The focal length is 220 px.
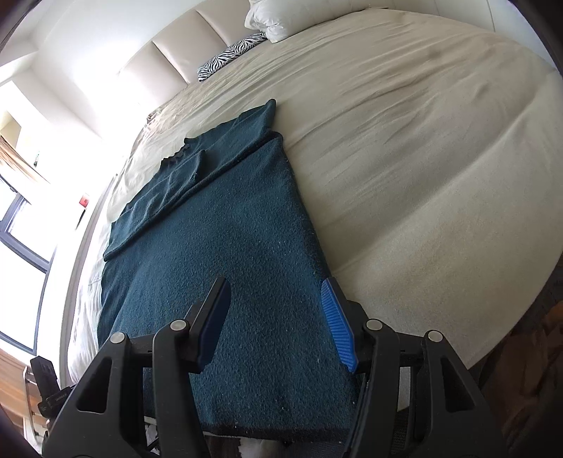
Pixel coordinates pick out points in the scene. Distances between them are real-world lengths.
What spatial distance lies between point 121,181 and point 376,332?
3.577 feet

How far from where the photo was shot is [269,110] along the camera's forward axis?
363 mm

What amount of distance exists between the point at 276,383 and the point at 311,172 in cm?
21.3

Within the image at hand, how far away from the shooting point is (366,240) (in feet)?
0.56

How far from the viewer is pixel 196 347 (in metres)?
0.06

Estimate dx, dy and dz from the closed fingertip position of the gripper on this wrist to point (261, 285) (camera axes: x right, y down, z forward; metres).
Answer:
(-0.017, 0.016, 0.065)

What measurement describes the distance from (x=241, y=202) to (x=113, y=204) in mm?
745

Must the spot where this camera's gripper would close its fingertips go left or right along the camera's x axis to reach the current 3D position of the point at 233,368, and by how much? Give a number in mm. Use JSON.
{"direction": "left", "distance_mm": 39}

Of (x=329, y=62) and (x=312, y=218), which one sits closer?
(x=312, y=218)

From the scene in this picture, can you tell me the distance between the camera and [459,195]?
0.14 meters

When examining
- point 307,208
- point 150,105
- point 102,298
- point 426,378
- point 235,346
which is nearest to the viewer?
point 426,378

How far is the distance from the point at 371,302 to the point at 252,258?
12.2 centimetres

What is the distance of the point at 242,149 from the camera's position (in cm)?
31.8

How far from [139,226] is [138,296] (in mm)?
155

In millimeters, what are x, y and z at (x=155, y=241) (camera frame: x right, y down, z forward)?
(-223, 24, 350)

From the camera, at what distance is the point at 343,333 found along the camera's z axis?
7.7cm

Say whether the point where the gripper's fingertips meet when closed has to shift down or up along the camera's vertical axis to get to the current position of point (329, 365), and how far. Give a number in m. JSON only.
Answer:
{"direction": "down", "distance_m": 0.053}

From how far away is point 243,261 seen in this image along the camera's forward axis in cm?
21.9

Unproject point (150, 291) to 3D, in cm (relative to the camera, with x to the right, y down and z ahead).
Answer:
(-19.7, 9.8, 28.5)

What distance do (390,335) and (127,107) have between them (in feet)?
8.13

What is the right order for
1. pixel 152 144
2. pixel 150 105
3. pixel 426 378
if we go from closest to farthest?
pixel 426 378 → pixel 152 144 → pixel 150 105

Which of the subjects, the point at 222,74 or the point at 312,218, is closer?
the point at 312,218

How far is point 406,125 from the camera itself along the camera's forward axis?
0.21 metres

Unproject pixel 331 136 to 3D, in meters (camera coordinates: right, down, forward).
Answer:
(0.067, -0.115, 0.257)

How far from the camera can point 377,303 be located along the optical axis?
13.6 centimetres

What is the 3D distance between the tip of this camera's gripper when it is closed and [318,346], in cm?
5.1
